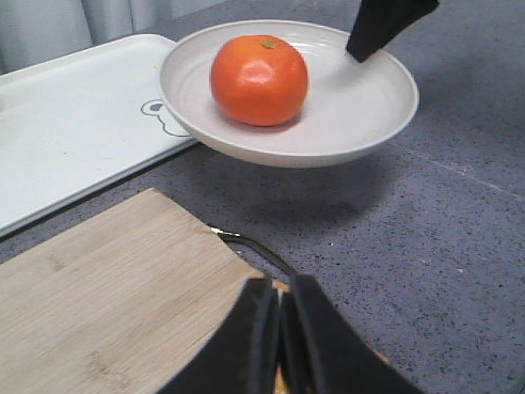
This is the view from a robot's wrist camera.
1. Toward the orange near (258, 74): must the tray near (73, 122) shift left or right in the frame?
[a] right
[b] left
[a] right
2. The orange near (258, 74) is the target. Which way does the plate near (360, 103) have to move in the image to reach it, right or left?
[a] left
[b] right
[a] left
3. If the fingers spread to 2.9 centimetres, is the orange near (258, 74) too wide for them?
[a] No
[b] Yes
[b] Yes
